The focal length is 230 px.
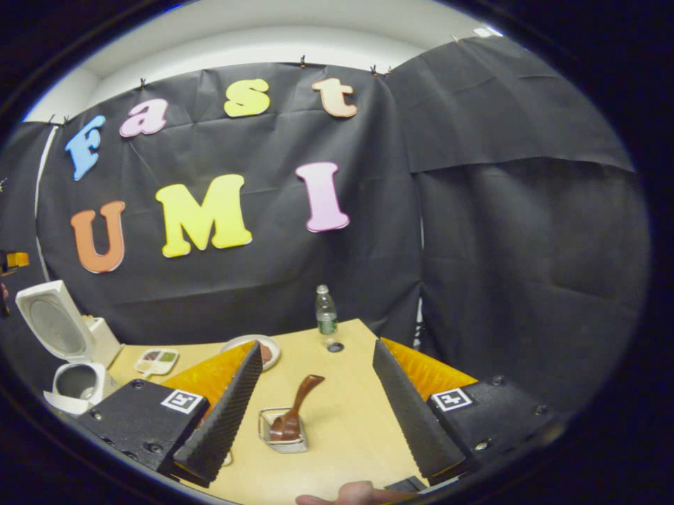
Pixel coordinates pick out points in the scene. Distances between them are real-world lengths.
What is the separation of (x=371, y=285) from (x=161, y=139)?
1180mm

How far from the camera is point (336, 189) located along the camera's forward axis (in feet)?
2.925

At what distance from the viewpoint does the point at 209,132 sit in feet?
2.302

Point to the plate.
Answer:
[272,344]

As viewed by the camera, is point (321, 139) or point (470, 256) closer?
point (470, 256)

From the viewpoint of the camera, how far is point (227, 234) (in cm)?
78.1

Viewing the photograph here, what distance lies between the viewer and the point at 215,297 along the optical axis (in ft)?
2.475

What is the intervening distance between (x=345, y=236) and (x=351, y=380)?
0.620 metres

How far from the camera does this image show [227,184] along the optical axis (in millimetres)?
767

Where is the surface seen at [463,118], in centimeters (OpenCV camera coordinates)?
(51.3, -59.0, 62.9)

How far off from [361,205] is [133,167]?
3.302 feet

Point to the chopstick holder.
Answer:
[290, 446]

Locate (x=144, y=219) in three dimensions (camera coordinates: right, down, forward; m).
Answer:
(-0.738, -0.153, 0.631)

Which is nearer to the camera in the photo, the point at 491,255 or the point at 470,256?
the point at 491,255

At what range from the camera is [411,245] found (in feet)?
3.258

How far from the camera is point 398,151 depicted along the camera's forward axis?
0.956 meters

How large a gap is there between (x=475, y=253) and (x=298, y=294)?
0.711 m

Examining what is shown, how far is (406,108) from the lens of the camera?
0.873m
